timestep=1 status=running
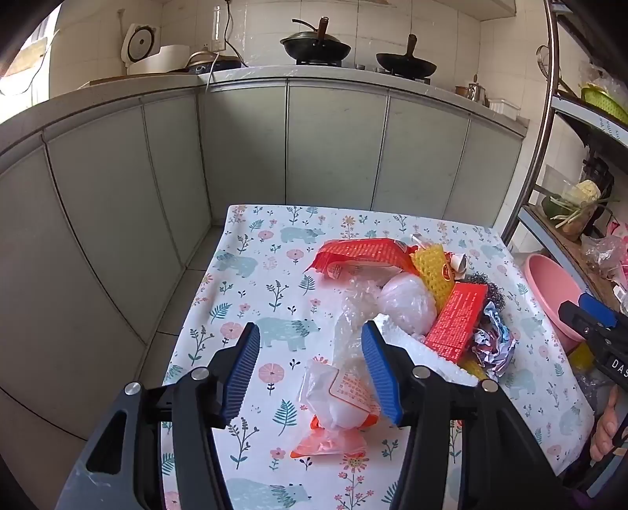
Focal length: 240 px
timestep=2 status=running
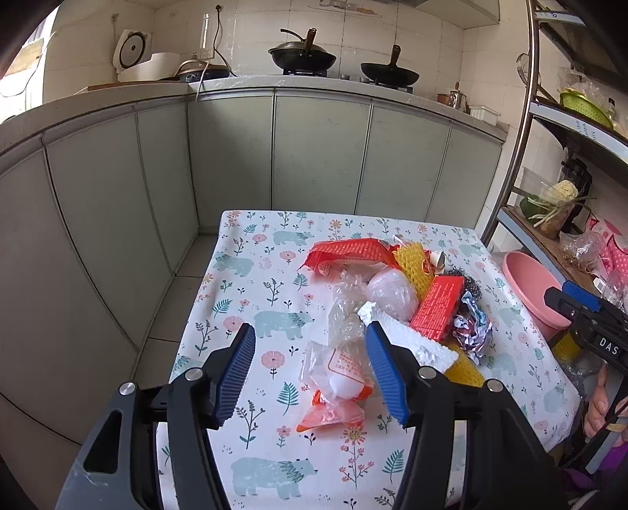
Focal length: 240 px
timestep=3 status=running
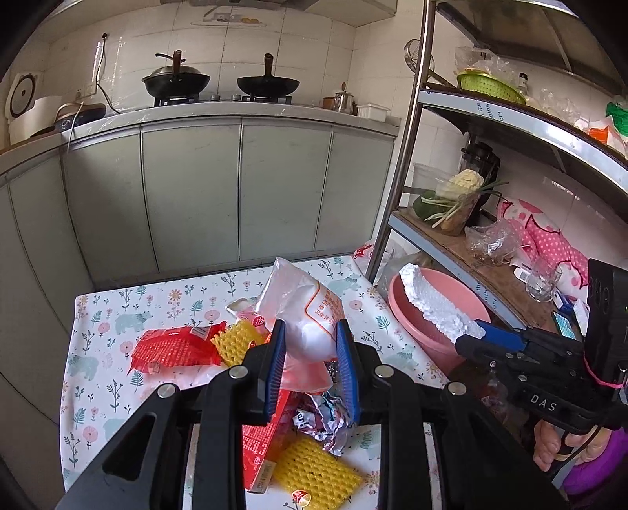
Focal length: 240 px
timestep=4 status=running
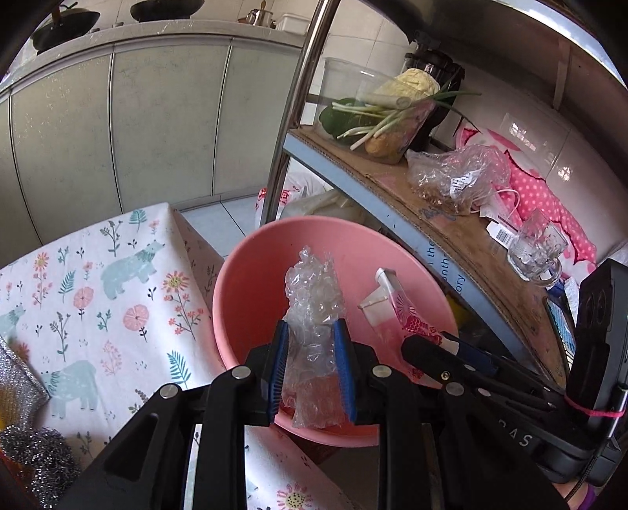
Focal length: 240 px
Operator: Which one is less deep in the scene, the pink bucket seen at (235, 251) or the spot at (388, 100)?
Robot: Should be the pink bucket seen at (235, 251).
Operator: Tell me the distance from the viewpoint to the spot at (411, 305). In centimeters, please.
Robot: Somewhere near 15.9 cm.
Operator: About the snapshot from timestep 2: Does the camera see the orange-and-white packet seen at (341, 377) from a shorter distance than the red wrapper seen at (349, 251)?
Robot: yes
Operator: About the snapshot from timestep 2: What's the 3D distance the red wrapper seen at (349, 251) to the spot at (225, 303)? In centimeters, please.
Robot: About 15.6 cm, straight-line.
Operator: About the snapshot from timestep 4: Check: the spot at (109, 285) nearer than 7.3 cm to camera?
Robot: no
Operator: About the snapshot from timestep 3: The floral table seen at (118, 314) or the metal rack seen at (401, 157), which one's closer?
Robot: The floral table is in front.
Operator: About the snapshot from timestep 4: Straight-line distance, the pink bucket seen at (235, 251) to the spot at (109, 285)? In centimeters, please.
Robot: About 11.6 cm.
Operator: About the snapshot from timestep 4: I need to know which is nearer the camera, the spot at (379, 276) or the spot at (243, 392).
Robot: The spot at (243, 392), by the look of it.
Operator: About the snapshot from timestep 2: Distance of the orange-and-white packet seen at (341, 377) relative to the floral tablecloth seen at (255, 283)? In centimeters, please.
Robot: Around 17.4 cm, point to point.
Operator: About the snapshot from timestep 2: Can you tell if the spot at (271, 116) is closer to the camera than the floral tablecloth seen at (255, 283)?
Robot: no
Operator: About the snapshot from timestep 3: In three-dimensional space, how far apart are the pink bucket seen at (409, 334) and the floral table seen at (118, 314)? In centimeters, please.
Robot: 43.9 cm
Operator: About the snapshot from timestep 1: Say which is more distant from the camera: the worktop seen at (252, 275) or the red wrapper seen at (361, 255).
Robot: That's the worktop.
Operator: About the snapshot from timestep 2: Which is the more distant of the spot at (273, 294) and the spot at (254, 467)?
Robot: Farther: the spot at (273, 294)
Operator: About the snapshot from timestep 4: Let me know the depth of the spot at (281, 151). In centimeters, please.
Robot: The depth is 45.9 cm.
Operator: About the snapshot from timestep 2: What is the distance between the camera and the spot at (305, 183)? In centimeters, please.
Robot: The camera is 101.5 cm from the spot at (305, 183).
